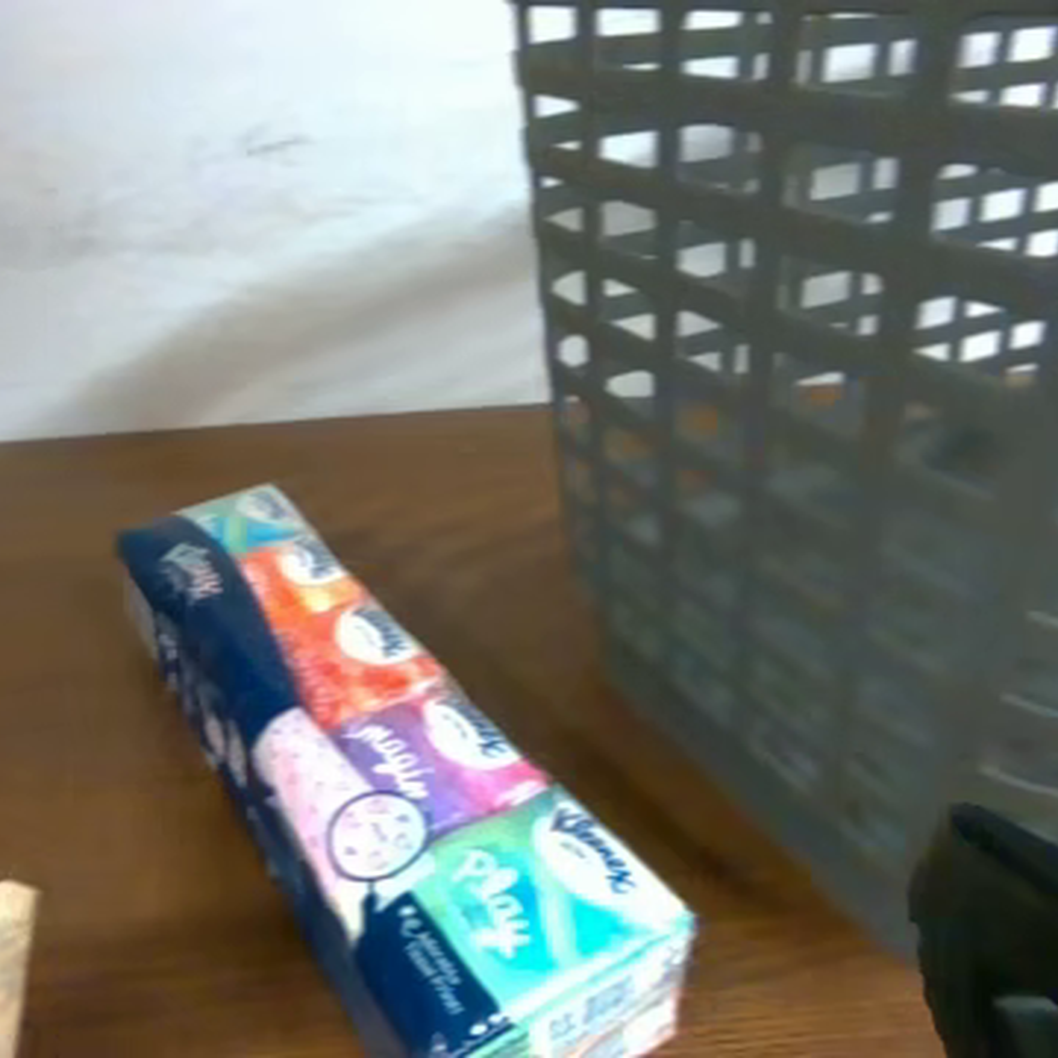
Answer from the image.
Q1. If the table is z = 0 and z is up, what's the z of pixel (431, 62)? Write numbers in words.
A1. Two hundred seven millimetres.

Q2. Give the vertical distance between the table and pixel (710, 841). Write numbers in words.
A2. Zero millimetres.

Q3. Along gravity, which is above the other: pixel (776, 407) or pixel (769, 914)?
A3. Pixel (776, 407).

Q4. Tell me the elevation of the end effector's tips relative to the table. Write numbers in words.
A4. One hundred seventy-two millimetres.

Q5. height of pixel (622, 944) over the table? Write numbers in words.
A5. Fifty-five millimetres.

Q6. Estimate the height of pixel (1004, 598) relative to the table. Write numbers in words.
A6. One hundred thirty-seven millimetres.

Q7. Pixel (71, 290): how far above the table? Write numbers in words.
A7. Ninety-three millimetres.

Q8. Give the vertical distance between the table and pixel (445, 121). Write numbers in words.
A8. One hundred seventy-six millimetres.

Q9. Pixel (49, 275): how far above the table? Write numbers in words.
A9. One hundred three millimetres.

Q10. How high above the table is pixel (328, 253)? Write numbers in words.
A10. One hundred five millimetres.

